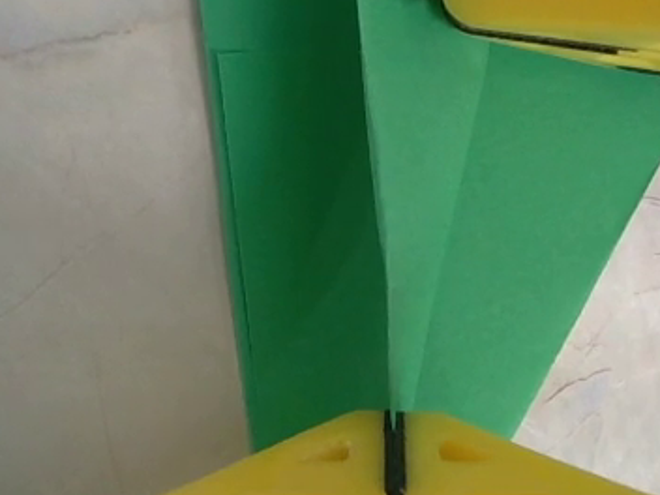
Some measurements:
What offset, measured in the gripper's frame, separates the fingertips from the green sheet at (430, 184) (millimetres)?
right: 5 mm, then up: 28 mm, then forward: 20 mm
